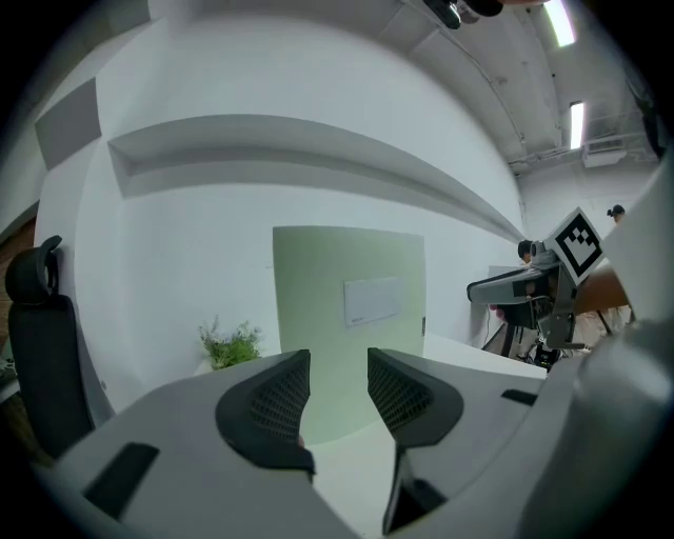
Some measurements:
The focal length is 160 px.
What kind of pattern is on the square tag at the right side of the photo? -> black and white blocky pixel pattern
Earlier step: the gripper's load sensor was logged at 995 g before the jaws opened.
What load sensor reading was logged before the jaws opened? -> The load sensor reading was 995 g.
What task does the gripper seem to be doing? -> The open gripper seems to be approaching a pale green panel on a white surface.
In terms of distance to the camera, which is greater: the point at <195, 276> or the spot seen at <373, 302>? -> That's the point at <195, 276>.
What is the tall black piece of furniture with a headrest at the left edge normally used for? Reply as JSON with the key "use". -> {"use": "sitting"}
